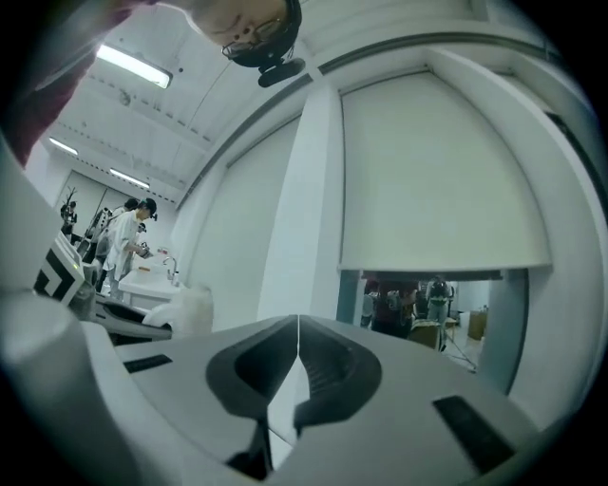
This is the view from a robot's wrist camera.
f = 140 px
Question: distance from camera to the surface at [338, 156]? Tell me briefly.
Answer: 58.1cm.

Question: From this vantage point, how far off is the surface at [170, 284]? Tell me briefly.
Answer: Roughly 99.1cm from the viewpoint.

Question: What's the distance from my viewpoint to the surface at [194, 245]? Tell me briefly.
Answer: The depth is 153.3cm.

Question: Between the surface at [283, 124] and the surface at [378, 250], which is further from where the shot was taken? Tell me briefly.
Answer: Probably the surface at [283, 124].

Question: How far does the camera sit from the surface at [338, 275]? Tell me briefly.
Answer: The depth is 49.1cm.

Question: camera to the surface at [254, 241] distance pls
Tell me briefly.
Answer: Estimated at 86.7cm.

